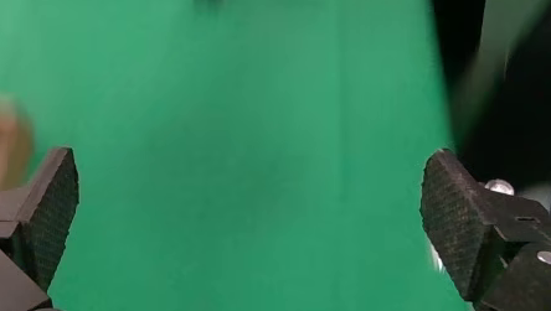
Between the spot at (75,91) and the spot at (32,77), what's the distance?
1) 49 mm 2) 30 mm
1) 49 mm
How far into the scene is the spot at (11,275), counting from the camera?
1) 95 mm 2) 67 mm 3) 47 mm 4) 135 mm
1) 95 mm
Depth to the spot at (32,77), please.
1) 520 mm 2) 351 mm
1) 520 mm
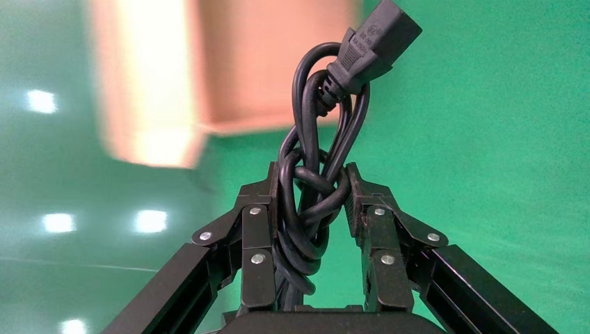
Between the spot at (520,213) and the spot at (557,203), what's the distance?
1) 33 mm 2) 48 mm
1) 33 mm
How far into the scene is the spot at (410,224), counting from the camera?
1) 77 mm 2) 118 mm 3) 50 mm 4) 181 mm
2) 118 mm
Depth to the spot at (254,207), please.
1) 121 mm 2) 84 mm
1) 121 mm
